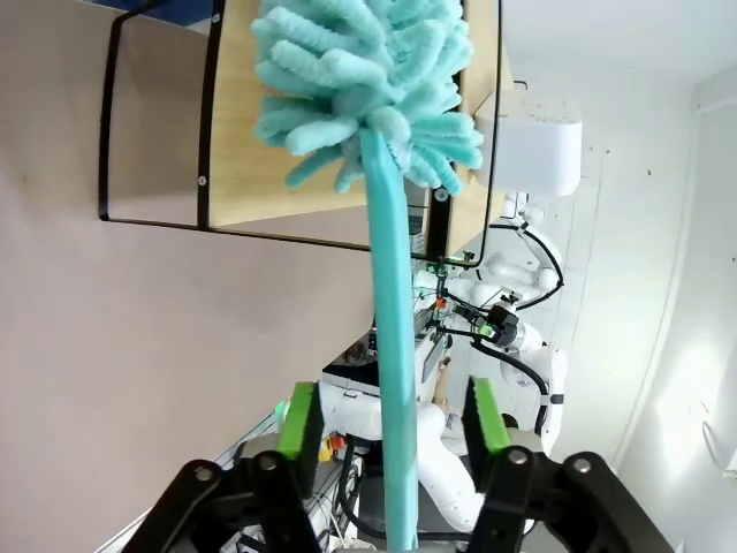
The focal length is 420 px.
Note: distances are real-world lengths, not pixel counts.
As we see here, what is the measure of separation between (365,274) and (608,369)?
10.101 ft

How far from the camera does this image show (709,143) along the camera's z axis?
2275 mm

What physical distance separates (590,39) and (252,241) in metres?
2.956

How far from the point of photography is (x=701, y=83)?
2.222 metres

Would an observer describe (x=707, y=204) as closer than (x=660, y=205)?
Yes

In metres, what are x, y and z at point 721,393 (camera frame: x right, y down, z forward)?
(2.131, 0.671, 1.817)

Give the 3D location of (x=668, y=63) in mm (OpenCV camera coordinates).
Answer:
(2195, -1604, 2196)

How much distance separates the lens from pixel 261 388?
2.257 feet

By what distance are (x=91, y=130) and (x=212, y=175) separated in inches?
6.61

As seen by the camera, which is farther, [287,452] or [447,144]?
[447,144]

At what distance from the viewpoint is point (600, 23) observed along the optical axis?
2057 mm

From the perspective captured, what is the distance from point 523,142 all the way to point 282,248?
51.0 cm

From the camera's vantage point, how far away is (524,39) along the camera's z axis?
8.579 feet

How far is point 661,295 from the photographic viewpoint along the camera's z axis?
9.444ft

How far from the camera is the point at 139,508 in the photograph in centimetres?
43.7

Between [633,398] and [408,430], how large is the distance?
3935mm

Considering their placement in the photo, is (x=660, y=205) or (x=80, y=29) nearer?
(x=80, y=29)

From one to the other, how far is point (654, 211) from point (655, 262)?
0.413 m

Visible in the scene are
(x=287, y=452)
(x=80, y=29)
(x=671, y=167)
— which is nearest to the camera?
(x=287, y=452)

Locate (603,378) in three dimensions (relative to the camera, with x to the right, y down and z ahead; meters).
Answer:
(2.054, 0.839, 3.204)

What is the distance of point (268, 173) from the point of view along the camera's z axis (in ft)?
1.160

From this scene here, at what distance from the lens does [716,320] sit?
6.743ft

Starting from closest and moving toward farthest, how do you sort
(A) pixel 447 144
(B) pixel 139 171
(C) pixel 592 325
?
(A) pixel 447 144 < (B) pixel 139 171 < (C) pixel 592 325
